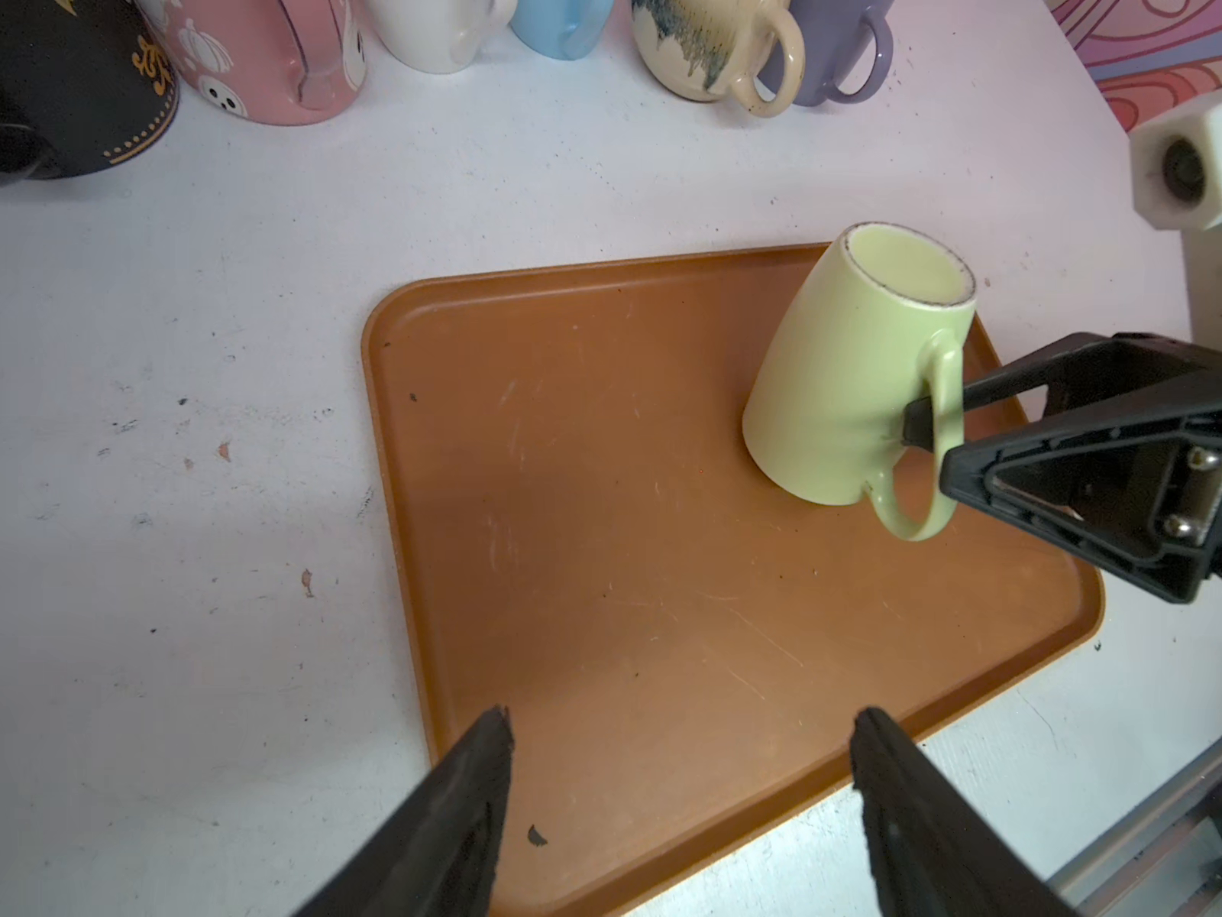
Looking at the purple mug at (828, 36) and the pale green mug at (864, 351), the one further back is the purple mug.
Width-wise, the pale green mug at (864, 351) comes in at 8.4cm.
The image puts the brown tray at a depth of 24.5cm.
